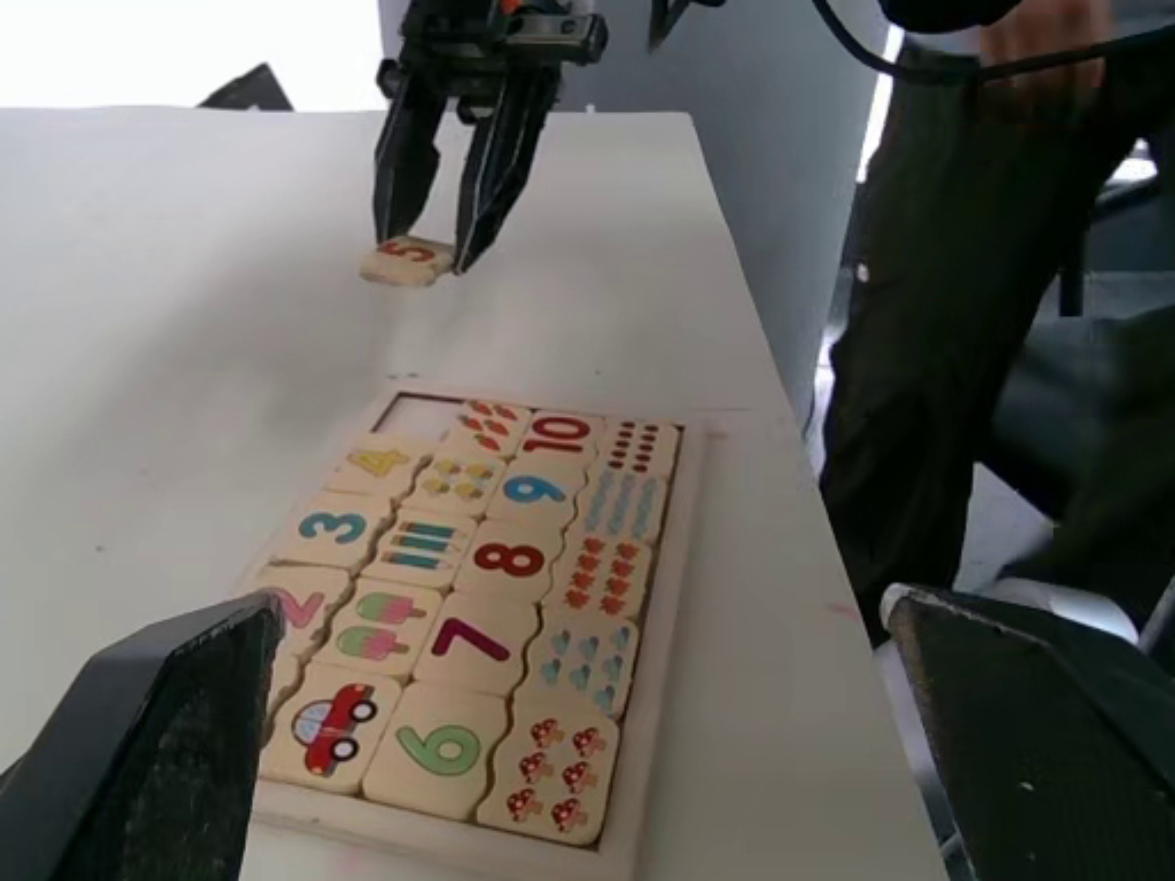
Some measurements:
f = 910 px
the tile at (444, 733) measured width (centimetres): 3
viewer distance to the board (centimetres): 27
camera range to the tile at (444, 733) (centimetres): 22
